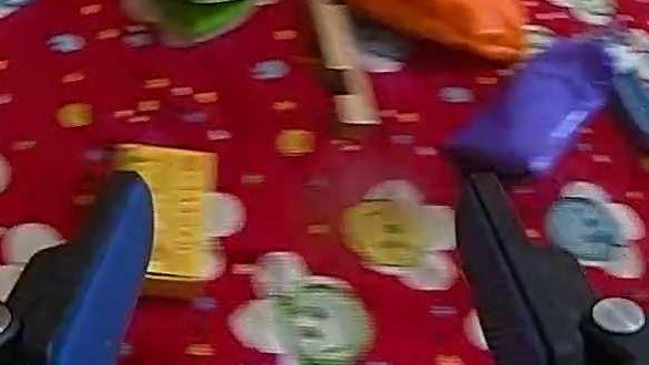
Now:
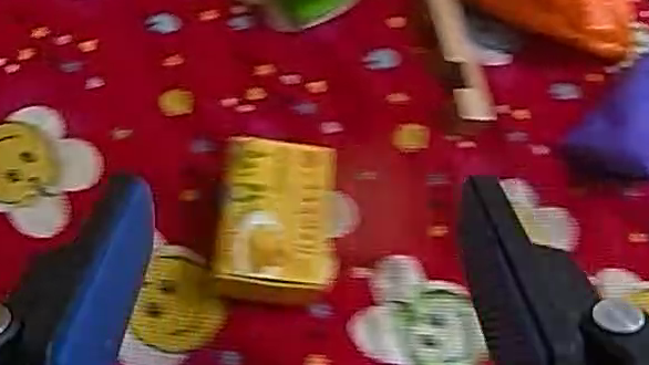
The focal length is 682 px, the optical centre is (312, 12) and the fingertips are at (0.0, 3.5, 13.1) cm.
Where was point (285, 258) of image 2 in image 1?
[166, 254]
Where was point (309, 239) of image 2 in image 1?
[189, 237]
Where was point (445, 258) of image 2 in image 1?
[326, 254]
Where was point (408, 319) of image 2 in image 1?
[289, 311]
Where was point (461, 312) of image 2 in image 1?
[342, 306]
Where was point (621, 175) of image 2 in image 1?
[510, 174]
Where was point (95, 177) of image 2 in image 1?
[2, 185]
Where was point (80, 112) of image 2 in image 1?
out of view
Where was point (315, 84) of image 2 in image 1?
[204, 95]
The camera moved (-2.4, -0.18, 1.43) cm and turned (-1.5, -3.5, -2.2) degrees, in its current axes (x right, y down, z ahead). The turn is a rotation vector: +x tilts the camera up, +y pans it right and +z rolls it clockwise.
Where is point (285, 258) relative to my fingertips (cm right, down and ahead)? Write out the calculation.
In image 1: (166, 254)
Lens distortion: too large to triangulate
Depth ≈ 15.5 cm
Right of the camera ≈ -0.6 cm
Down from the camera ≈ 5.9 cm
From the fingertips = (right, down, depth) - fingertips = (-0.6, 5.9, 15.5) - (0.0, 3.5, 13.1) = (-0.6, 2.4, 2.4) cm
Would the fingertips close on that exact spot? no
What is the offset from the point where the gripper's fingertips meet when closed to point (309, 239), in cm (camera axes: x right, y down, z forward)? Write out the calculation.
In image 1: (189, 237)
Lens distortion: too large to triangulate
Depth ≈ 16.0 cm
Right of the camera ≈ -0.1 cm
Down from the camera ≈ 5.5 cm
From the fingertips = (right, down, depth) - fingertips = (-0.1, 5.5, 16.0) - (0.0, 3.5, 13.1) = (-0.1, 2.0, 2.9) cm
Would the fingertips close on that exact spot? no
